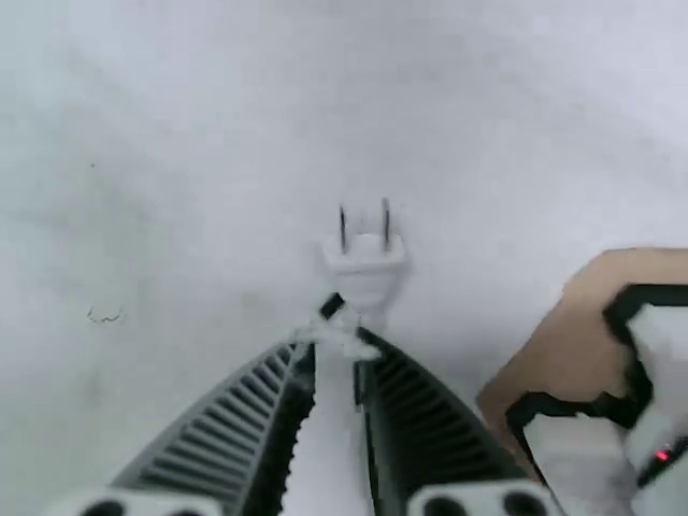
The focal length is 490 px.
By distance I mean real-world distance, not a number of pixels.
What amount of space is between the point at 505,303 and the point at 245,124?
0.10m

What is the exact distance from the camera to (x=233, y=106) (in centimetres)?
13.4

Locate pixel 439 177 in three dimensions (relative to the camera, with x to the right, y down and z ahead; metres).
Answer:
(0.031, -0.021, 0.143)

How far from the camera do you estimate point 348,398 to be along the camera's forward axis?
0.19 meters

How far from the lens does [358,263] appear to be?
15.7cm

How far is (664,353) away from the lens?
0.470 ft

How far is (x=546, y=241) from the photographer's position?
0.503 feet

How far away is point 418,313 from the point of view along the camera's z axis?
167 mm

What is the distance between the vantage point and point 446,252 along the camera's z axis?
0.16 m

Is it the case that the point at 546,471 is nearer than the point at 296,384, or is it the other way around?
the point at 296,384

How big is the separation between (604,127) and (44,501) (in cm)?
26.8

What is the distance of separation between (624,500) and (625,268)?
3.38 inches

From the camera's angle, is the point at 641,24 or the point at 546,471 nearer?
the point at 641,24

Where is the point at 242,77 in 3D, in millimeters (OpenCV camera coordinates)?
(-24, -46, 130)

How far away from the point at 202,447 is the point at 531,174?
4.46 inches

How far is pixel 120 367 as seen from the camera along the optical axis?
180 millimetres
